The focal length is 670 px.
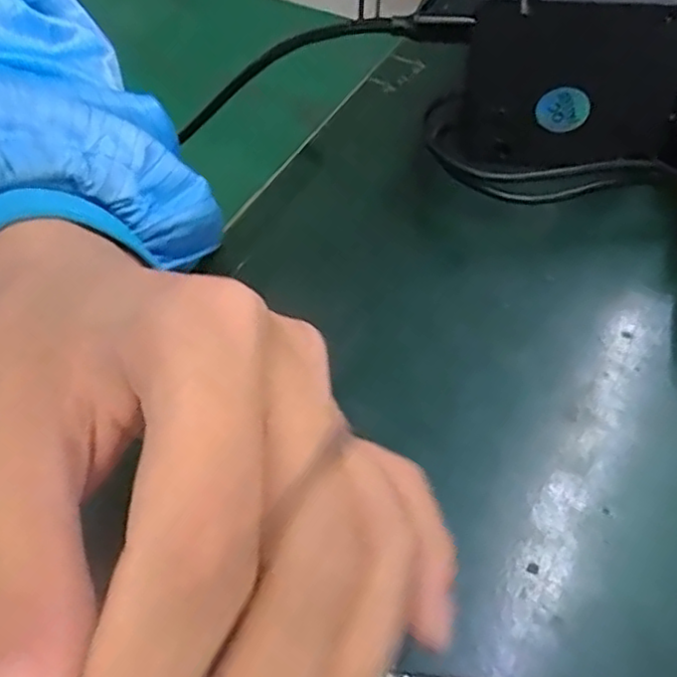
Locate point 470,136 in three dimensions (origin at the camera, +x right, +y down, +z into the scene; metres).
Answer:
(0.055, -0.084, 0.272)

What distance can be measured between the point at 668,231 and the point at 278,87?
51.3 centimetres

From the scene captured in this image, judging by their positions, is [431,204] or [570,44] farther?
[431,204]

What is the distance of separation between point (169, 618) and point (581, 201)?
0.21 meters

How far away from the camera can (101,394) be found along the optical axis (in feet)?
0.40

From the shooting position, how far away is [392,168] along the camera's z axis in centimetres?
29.3

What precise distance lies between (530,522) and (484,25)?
18.1 centimetres

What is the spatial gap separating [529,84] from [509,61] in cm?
1.4

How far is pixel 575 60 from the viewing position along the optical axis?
0.25 metres

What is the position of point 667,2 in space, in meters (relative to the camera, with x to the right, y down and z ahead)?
(0.112, -0.115, 0.220)

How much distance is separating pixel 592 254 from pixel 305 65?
1.612 ft

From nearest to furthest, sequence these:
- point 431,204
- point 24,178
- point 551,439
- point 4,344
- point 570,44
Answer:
1. point 4,344
2. point 24,178
3. point 551,439
4. point 570,44
5. point 431,204

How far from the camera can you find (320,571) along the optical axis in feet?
0.34

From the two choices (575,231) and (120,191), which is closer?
(120,191)

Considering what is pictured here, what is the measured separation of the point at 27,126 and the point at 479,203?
16.2 centimetres

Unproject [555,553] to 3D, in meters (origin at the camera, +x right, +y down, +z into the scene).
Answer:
(0.060, 0.059, 0.192)

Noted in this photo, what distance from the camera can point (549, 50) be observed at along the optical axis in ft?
0.82

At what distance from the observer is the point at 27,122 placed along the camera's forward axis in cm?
19.2

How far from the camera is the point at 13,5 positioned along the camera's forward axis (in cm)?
26.6

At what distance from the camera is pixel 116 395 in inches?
4.75

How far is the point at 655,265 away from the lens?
23.7 centimetres

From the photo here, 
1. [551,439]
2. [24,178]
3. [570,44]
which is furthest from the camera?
[570,44]

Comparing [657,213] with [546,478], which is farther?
[657,213]
